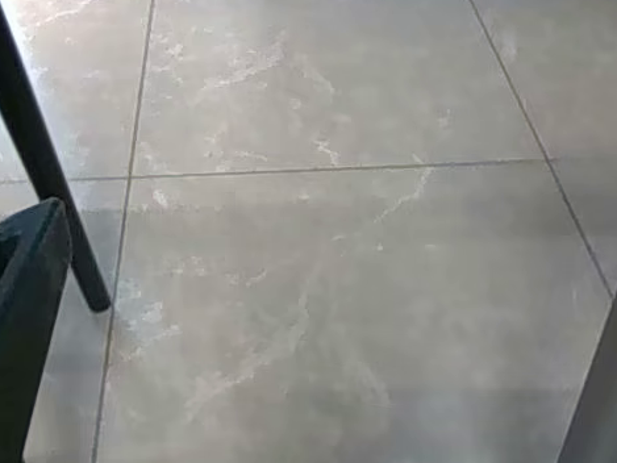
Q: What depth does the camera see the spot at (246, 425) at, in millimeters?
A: 875
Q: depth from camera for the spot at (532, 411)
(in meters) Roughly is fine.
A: 0.89
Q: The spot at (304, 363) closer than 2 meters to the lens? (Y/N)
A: Y
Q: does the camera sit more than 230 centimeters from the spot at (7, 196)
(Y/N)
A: N
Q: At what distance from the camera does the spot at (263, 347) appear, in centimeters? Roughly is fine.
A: 96
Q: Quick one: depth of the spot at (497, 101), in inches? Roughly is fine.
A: 53
